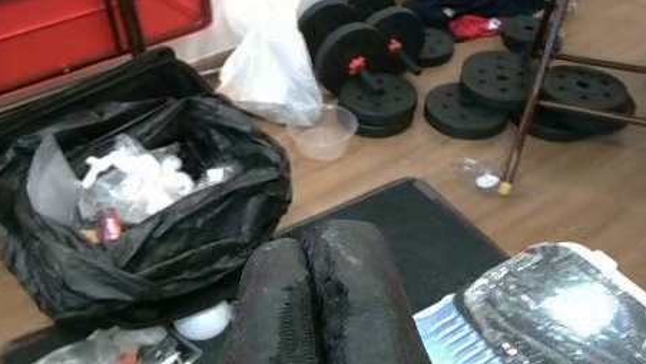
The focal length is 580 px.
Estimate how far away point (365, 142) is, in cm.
140.6
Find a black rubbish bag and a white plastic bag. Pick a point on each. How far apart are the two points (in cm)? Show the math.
Black rubbish bag: at (178, 261), depth ~ 94.3 cm
White plastic bag: at (267, 75), depth ~ 144.3 cm
Offset in the image plane ~ 39.2 cm
Depth offset = 144.3 - 94.3 = 50.0 cm
Distance = sqrt(offset in the image plane**2 + depth offset**2) = sqrt(39.2**2 + 50.0**2) = 63.5 cm
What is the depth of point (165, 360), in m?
0.96
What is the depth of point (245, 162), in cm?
105.0
